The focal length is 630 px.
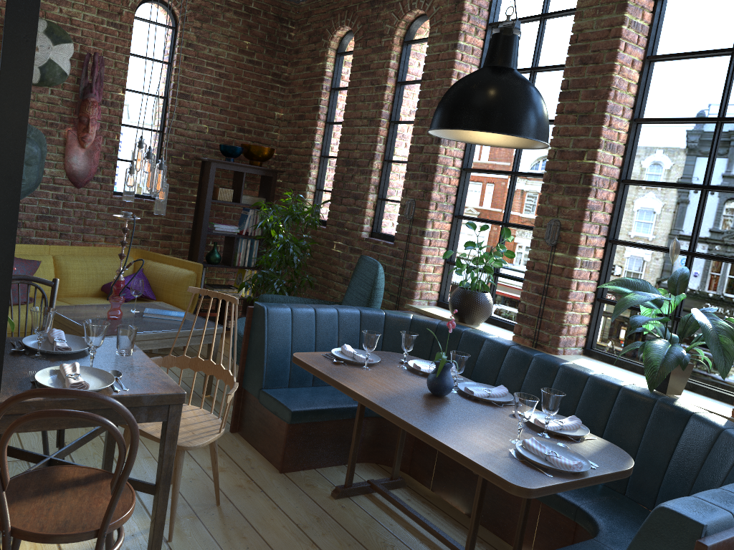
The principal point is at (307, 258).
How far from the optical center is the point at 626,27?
133 inches

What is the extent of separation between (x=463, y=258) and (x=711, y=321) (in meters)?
1.68

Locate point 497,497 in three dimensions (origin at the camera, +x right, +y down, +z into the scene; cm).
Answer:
(93, 117, 310)

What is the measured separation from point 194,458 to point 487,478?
1.77 metres

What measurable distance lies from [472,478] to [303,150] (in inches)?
140

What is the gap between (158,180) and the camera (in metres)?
4.12

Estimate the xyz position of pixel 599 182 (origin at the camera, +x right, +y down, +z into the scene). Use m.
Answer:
(1.61, -0.42, 3.47)

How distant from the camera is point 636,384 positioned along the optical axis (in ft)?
10.3

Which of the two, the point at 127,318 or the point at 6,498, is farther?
the point at 127,318

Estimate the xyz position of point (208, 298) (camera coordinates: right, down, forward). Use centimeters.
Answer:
(-98, 40, 627)

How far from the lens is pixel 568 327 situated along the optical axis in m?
3.56

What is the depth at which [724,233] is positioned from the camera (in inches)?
123

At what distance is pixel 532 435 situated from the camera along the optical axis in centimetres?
263

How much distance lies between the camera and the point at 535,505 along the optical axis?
9.57ft

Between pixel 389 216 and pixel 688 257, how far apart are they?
2253mm

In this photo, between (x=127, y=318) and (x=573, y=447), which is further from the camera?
(x=127, y=318)

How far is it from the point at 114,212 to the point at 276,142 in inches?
69.3

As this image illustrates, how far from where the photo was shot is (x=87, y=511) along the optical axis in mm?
1944

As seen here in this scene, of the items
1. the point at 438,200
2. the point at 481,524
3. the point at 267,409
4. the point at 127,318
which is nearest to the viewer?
the point at 481,524

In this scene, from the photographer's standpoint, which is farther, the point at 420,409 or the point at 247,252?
the point at 247,252

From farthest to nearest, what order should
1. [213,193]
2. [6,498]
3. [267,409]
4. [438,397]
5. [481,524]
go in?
1. [213,193]
2. [267,409]
3. [481,524]
4. [438,397]
5. [6,498]

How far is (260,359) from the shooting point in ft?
12.0

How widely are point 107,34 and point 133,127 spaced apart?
2.66ft
